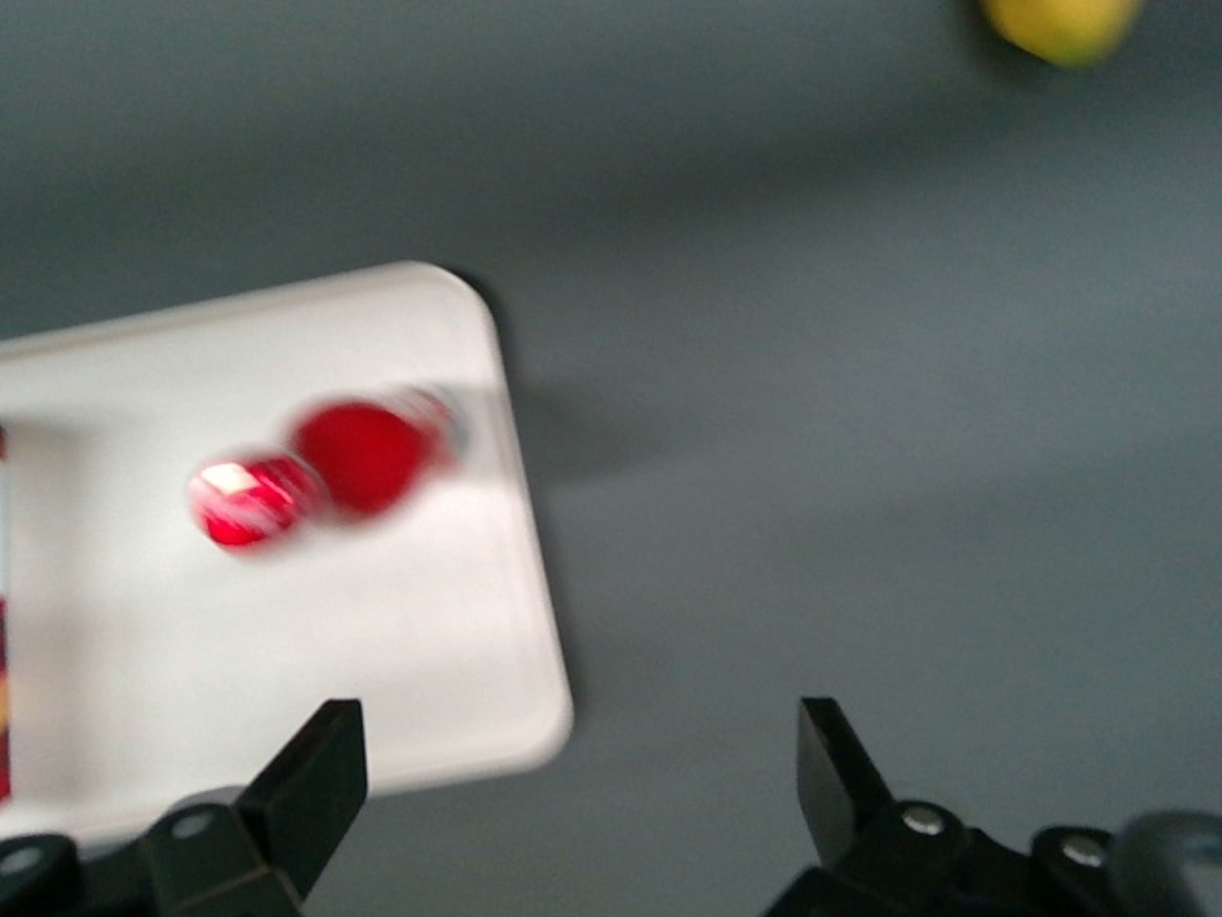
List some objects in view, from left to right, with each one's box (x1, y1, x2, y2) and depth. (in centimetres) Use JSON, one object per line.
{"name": "white tray", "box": [0, 266, 571, 841], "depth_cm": 39.5}
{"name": "red bottle", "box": [189, 390, 456, 548], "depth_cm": 25.7}
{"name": "red ball", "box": [288, 401, 443, 520], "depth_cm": 26.2}

